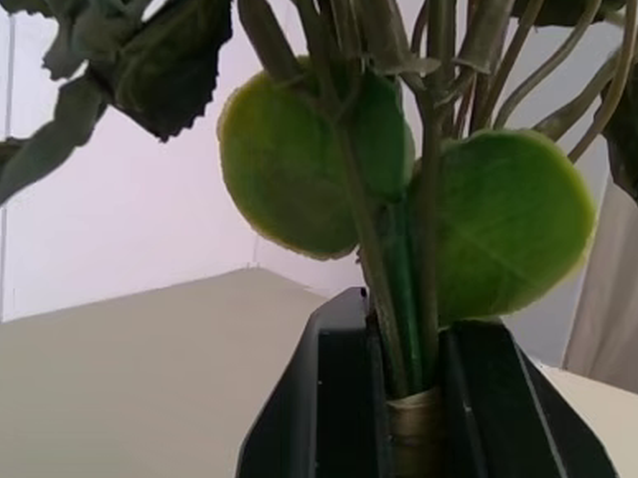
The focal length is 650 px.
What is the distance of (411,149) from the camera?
76 millimetres

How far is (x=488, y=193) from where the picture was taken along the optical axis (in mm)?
78

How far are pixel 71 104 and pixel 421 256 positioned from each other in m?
0.059

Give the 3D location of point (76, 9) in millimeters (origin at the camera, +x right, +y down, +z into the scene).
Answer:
(-36, -34, 98)

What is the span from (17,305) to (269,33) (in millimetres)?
642

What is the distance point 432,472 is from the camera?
0.074m

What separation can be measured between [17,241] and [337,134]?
626mm

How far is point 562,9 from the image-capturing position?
0.100 meters

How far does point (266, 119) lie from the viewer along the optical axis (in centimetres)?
8.1

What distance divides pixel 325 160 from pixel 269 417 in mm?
31

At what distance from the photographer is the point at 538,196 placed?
3.08 inches

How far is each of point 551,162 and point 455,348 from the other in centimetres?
2.6

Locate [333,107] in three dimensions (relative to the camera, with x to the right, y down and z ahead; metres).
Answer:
(0.002, -0.015, 0.075)

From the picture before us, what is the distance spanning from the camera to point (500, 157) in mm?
78

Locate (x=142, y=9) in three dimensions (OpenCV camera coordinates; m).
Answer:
(-0.026, -0.034, 0.097)

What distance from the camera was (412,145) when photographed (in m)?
0.076

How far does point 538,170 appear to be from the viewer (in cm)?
7.9
